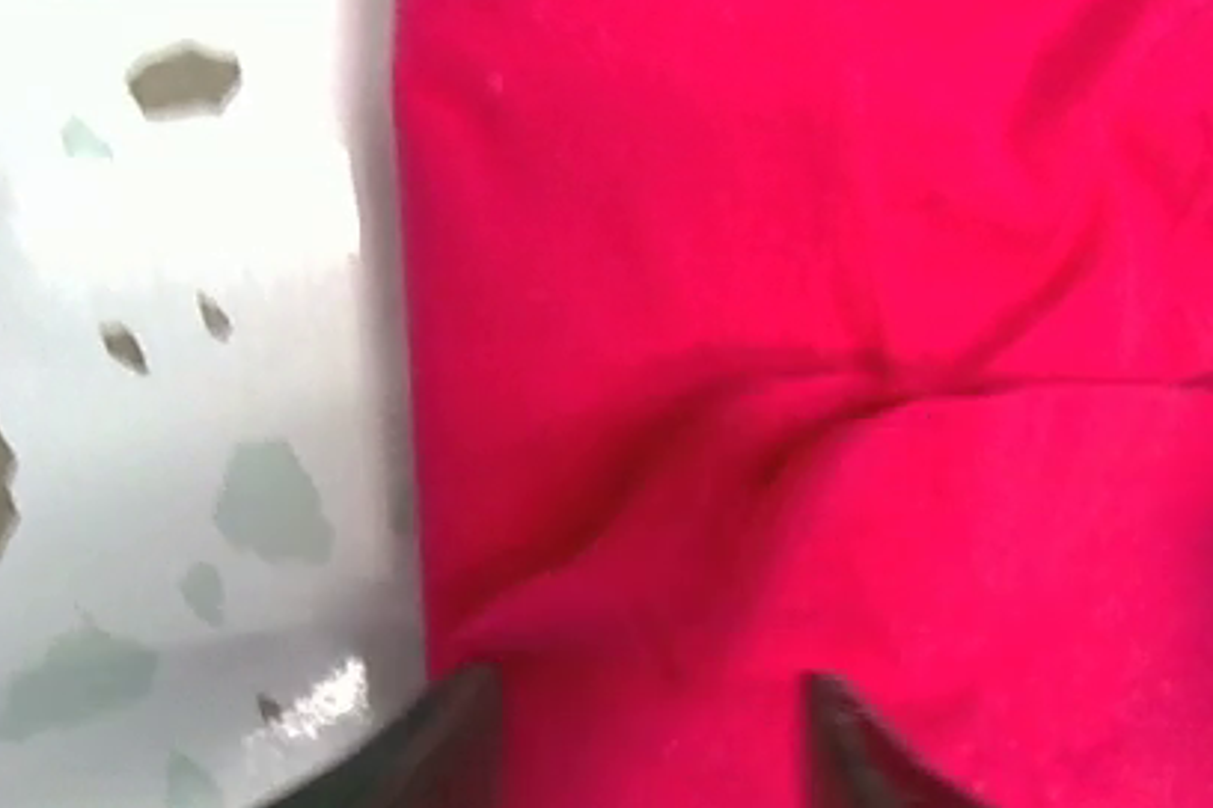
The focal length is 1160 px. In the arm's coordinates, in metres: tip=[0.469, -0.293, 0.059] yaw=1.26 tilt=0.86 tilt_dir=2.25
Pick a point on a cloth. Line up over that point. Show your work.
Cloth: at (848, 117)
Spot straight below the gripper: (527, 626)
Gap right in the image ≈ 0.061 m
Gap up in the image ≈ 0.082 m
Image right, in the arm's axes = (cos(yaw), sin(yaw)) = (cos(1.26), sin(1.26)) = (0.306, 0.952)
Image up, in the arm's axes = (-sin(yaw), cos(yaw)) = (-0.952, 0.306)
Move = gap right * image right + gap up * image up = 0.061 * (0.306, 0.952) + 0.082 * (-0.952, 0.306) = (-0.059, 0.083) m
Goal = tip + move = (0.469, -0.293) + (-0.059, 0.083) = (0.410, -0.210) m
Distance to move = sqrt((-0.059)^2 + 0.083^2) = 0.102 m
Lined up already (within 0.02 m)? 0.102 >= 0.02, so no
